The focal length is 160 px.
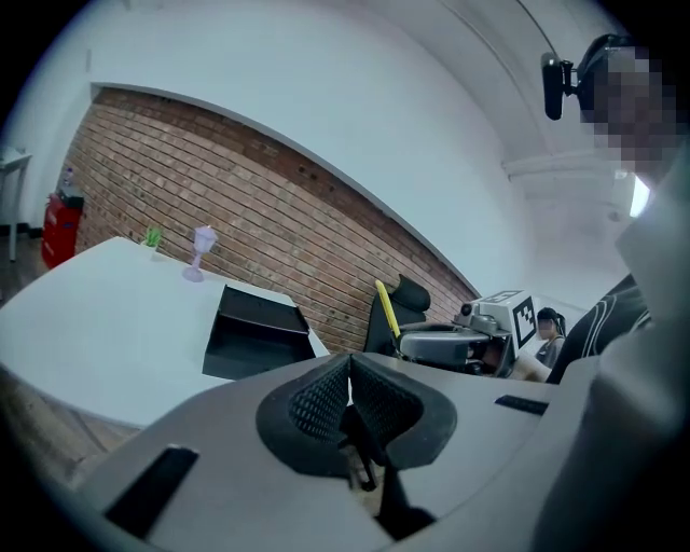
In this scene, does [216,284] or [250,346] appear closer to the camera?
[250,346]

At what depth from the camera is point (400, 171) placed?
77.9 centimetres

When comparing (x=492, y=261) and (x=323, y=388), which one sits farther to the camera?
(x=492, y=261)

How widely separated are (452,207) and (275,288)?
48.72 inches

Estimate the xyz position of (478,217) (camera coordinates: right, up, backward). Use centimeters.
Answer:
(107.3, 47.2, -106.3)

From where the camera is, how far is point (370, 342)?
81.7 centimetres

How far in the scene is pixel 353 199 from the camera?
86.8 cm

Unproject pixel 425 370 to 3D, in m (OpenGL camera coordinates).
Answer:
(0.042, -0.050, -0.073)

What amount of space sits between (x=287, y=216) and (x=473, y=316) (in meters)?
0.845

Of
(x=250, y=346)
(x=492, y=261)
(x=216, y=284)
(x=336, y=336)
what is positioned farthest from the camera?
(x=492, y=261)

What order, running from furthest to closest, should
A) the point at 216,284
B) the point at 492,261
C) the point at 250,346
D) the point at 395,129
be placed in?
the point at 492,261
the point at 395,129
the point at 216,284
the point at 250,346

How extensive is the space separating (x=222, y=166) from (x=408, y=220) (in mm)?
1031

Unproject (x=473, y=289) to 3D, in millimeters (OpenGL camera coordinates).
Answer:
(1177, -130, -1267)

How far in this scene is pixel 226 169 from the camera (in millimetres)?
622

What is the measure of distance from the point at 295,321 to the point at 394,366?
412 millimetres

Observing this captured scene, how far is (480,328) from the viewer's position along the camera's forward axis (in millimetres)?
163

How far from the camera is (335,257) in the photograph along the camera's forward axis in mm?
911

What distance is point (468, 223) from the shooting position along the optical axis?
1.034 metres

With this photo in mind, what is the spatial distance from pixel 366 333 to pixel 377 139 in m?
1.192

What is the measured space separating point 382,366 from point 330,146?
0.866 m

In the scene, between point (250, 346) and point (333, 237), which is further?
point (333, 237)

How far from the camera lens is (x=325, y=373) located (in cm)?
7.6

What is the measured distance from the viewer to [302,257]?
33.60 inches
